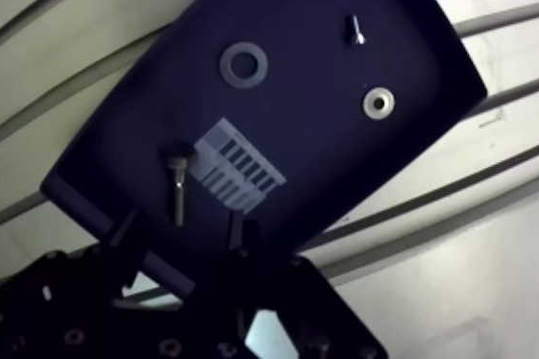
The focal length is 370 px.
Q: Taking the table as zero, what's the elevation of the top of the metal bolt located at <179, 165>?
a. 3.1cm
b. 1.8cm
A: b
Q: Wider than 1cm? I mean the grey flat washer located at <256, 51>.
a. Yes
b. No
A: a
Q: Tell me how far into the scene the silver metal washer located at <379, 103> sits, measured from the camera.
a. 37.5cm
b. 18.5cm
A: b
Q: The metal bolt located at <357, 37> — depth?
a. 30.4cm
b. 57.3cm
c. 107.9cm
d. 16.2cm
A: d
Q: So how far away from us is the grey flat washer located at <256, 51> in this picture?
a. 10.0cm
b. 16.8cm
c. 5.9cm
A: b
